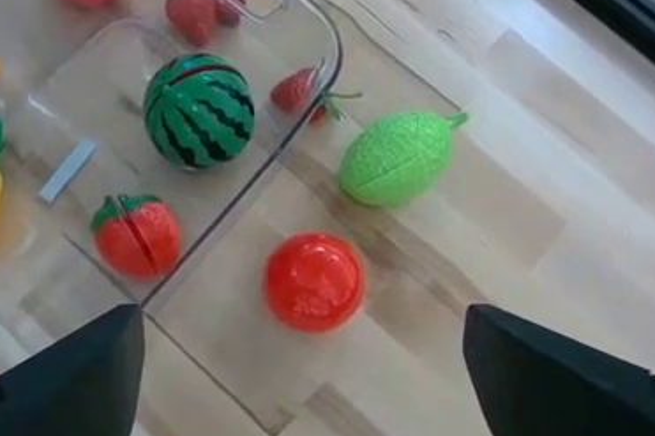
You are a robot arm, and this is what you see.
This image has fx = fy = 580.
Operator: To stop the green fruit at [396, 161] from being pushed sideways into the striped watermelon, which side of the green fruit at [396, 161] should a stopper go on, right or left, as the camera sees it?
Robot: Left.
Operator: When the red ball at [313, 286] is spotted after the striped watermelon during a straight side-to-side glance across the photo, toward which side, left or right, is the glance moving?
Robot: Right.
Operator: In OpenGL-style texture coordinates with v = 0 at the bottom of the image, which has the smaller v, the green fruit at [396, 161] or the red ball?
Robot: The red ball.
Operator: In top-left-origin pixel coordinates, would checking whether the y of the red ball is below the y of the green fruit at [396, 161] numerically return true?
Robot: No.
